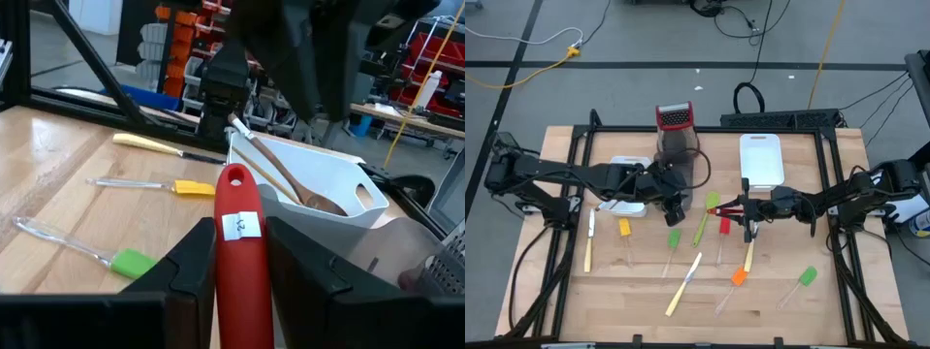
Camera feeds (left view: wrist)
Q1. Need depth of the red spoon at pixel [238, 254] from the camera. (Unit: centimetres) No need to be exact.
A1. 10 cm

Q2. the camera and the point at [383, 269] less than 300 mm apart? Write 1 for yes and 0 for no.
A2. 0

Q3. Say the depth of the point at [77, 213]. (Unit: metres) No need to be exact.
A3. 0.33 m

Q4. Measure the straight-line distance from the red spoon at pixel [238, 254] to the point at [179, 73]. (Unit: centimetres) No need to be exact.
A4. 252 cm

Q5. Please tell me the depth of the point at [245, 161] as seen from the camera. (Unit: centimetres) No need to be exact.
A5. 43 cm

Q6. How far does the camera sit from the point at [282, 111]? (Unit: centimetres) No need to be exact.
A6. 223 cm

